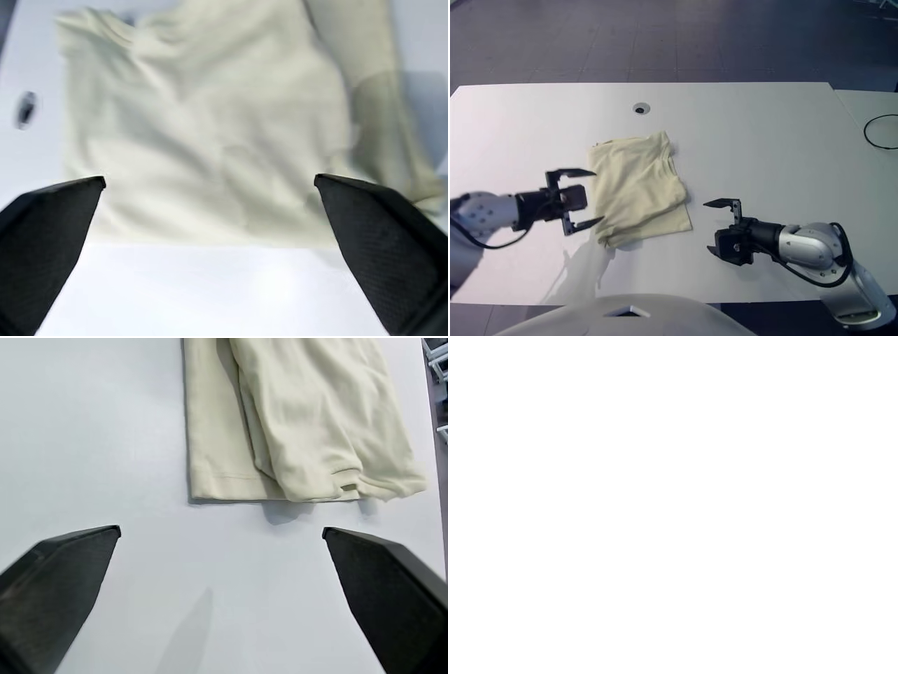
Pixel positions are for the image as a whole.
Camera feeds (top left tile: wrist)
[request] I'm wondering how far the surface at (x=380, y=79) is from the surface at (x=382, y=288). (Unit: meters) Reply in plain English.
[reply] Close to 0.166 m.
[request] Q: distance between the surface at (x=243, y=234) and the surface at (x=225, y=215), in meters? Reply in plain English.
[reply] approx 0.021 m
[request] Could you estimate how far the surface at (x=225, y=215) is from the camera, in meters? Reply in plain English.
[reply] Somewhere near 0.186 m.
[request] How far does the camera sit from the surface at (x=127, y=144), in meters? Reply in plain English.
[reply] I'd estimate 0.241 m.
[request] Say which is more distant from the camera: the surface at (x=10, y=47) or the surface at (x=243, y=234). Reply in plain English.
[reply] Probably the surface at (x=10, y=47).
[request] I'd like to know the distance between the surface at (x=127, y=144) and the surface at (x=112, y=59). (Unit: meters) Reply in plain English.
[reply] approx 0.121 m
